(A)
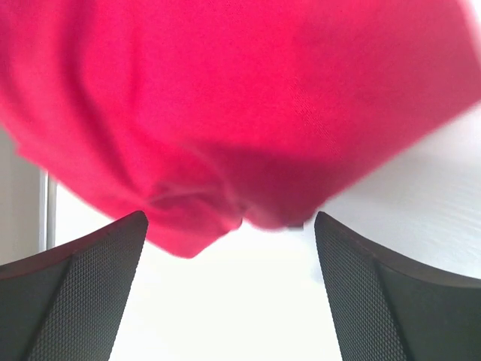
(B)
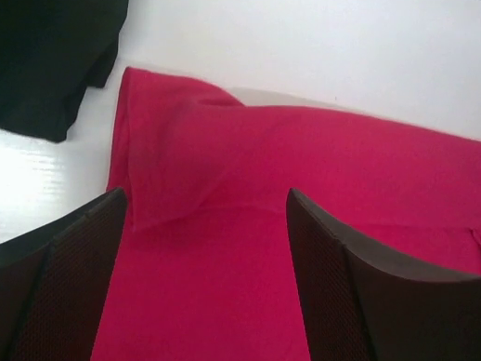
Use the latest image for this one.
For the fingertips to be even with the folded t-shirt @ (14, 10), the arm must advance 5.0 inches.
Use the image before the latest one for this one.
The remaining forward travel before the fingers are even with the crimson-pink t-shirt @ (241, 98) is 1.8 inches.
